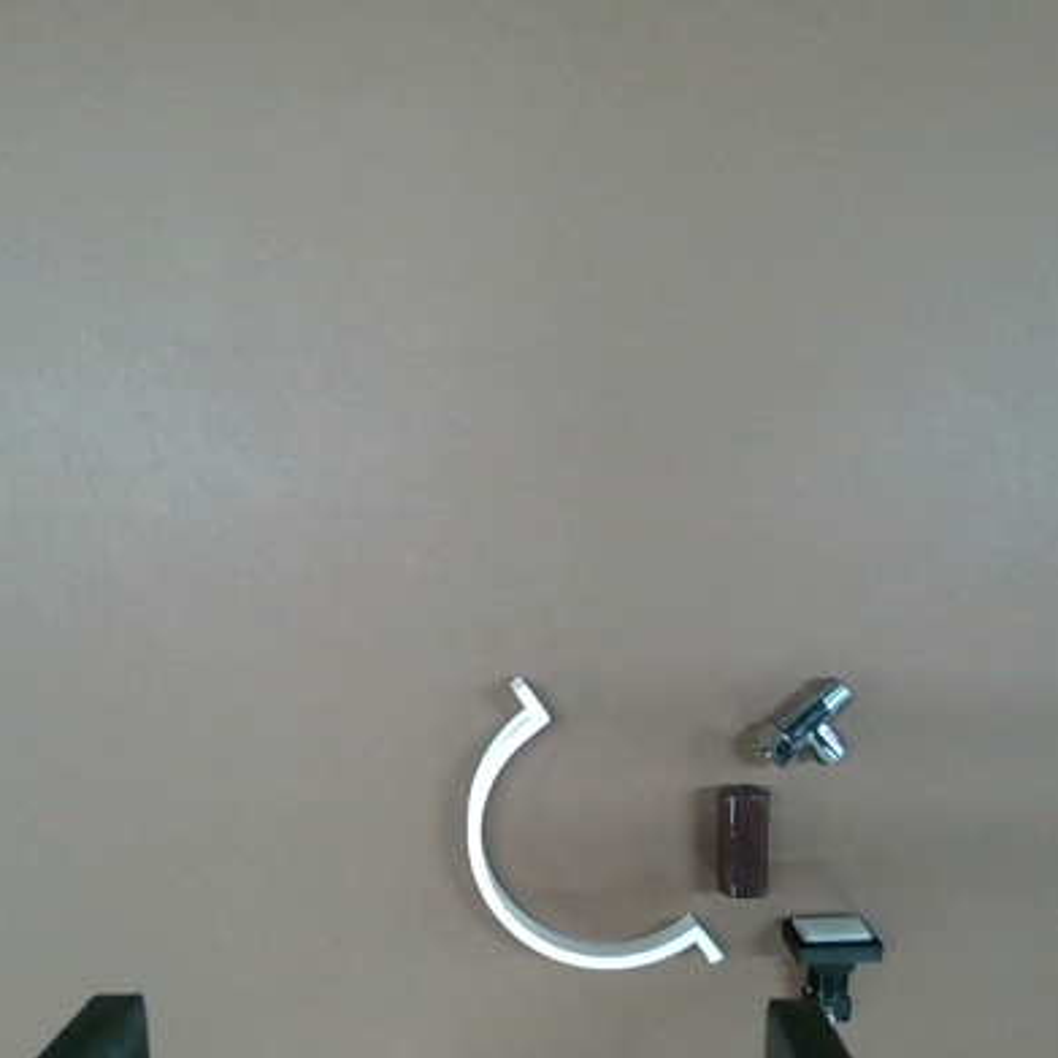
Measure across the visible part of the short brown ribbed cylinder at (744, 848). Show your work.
Real size ≈ 6.4 cm
Edges: (744, 786), (744, 897)
Size in pixels = 897 - 786 = 111 px
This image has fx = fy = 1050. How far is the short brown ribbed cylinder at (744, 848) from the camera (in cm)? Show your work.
Depth = focal length × real size / size in pixels = 1050 × 6.4 / 111 = 60.5 cm
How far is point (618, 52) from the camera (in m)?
0.57
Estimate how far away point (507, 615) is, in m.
0.60
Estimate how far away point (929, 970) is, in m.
0.64
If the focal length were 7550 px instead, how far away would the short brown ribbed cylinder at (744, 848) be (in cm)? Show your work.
Depth = focal length × real size / size in pixels = 7550 × 6.4 / 111 = 435.3 cm
